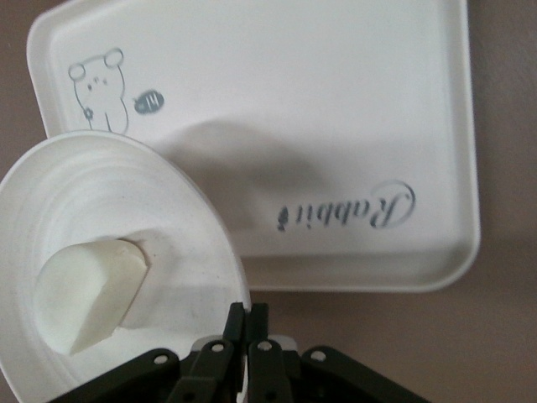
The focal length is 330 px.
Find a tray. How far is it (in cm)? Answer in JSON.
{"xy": [315, 117], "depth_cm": 19.5}
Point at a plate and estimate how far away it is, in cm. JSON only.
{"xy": [88, 186], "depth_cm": 20.4}
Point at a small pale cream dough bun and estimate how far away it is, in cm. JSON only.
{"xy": [88, 285], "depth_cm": 16.9}
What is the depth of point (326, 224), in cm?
20.8
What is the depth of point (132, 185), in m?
0.19
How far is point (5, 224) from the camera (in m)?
0.21
